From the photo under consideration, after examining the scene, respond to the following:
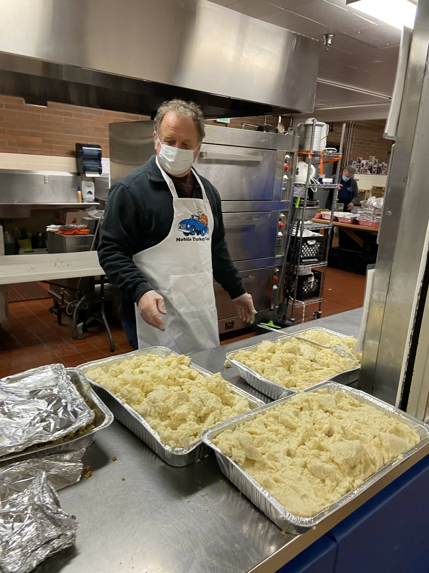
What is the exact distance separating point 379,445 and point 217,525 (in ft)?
1.54

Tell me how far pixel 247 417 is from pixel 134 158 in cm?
321

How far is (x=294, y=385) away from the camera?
54.0 inches

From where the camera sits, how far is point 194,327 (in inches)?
83.4

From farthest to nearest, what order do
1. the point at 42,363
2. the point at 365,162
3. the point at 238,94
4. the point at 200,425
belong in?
the point at 365,162 > the point at 42,363 > the point at 238,94 > the point at 200,425

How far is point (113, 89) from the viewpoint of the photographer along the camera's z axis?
2.19 meters

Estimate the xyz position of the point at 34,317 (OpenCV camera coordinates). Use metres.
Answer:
(-2.08, 0.36, 4.75)

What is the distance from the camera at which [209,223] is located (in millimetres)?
2160

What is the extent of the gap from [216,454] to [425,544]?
2.84 ft

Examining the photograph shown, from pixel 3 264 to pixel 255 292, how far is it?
2.53 m

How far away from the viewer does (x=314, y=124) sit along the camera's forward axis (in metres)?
4.43

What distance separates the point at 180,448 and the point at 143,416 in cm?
16

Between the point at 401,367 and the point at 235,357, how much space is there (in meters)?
0.58

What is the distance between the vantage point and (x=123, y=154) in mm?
3945

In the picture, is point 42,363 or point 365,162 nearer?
point 42,363

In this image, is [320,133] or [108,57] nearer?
[108,57]

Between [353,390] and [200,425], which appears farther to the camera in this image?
[353,390]

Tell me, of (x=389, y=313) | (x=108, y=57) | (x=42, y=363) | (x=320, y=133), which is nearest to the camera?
(x=389, y=313)

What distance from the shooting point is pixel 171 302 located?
205 cm

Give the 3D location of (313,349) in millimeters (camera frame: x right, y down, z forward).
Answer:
(401, 253, 1663)

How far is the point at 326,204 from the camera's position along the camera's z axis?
30.0 ft

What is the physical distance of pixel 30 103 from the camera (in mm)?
2596

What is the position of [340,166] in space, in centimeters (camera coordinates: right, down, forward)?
(345, -328, 1125)
